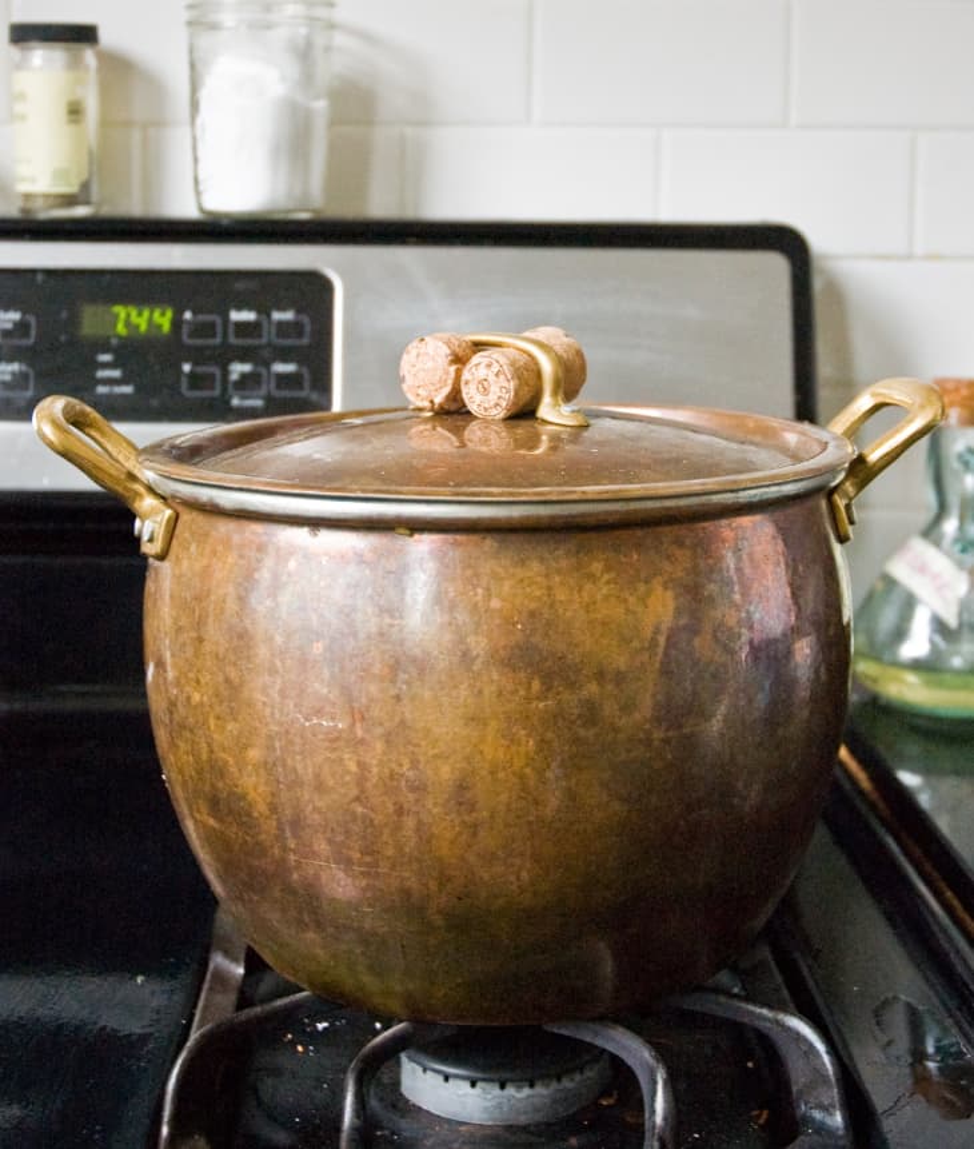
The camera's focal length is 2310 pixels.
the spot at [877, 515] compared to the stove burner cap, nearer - The stove burner cap
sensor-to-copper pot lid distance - 0.740 meters
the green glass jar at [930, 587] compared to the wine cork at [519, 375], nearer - The wine cork
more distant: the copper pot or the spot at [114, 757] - The spot at [114, 757]
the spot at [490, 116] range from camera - 1.185 meters
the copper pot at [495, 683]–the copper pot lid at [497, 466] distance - 0.075 meters
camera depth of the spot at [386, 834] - 0.723 meters
